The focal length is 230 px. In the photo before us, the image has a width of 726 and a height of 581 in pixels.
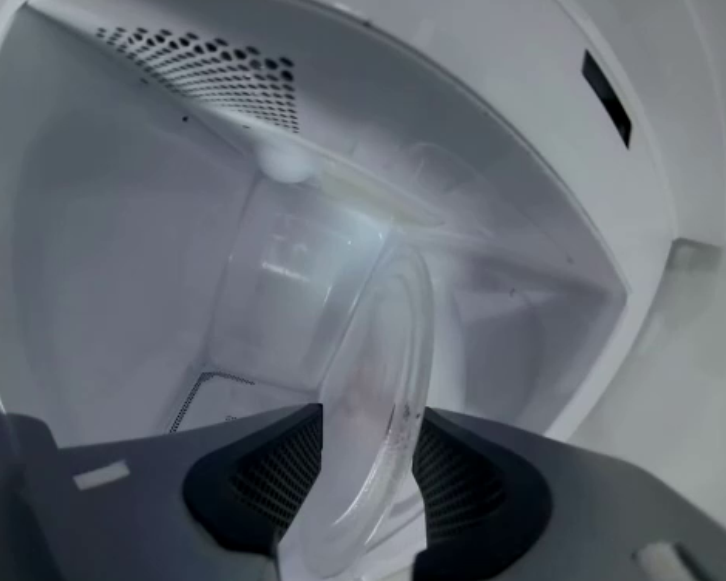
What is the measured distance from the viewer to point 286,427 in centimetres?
7.0

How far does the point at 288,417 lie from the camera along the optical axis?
77mm

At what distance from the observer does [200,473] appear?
4.0 cm

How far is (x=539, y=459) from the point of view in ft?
0.150

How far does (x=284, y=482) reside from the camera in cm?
6.4

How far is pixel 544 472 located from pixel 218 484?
0.080 metres

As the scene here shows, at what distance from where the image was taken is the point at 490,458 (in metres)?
0.050

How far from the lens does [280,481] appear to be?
0.200 ft

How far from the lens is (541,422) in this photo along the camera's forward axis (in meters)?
0.070

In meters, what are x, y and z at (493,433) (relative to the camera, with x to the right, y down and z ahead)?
(0.043, 0.047, 0.063)

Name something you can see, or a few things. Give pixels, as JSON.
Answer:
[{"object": "glass turntable plate", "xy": [366, 376]}]

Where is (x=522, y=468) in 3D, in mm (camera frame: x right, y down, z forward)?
(42, 46, 44)
